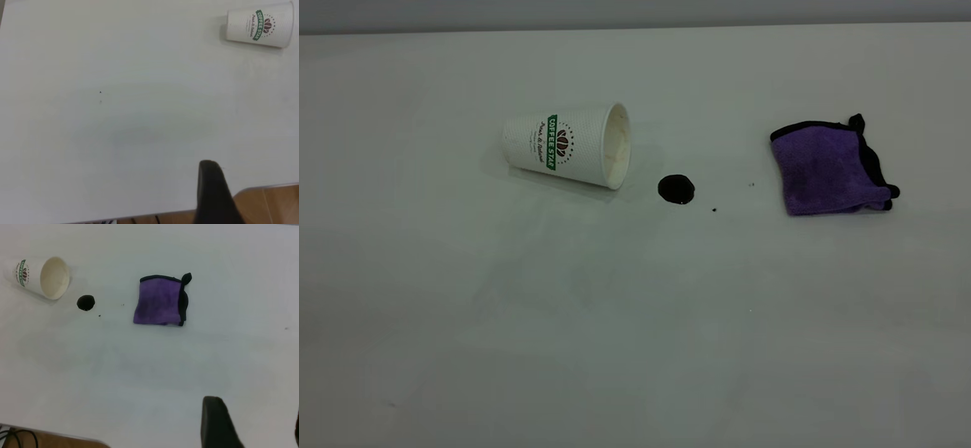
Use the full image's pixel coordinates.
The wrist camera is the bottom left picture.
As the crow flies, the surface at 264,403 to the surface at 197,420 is 116 millimetres.
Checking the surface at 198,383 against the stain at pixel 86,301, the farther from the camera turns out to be the stain at pixel 86,301.
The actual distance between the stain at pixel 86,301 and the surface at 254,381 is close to 371 millimetres.
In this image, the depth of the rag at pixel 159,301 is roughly 585 millimetres.
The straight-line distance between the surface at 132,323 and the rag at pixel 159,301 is 71 millimetres.
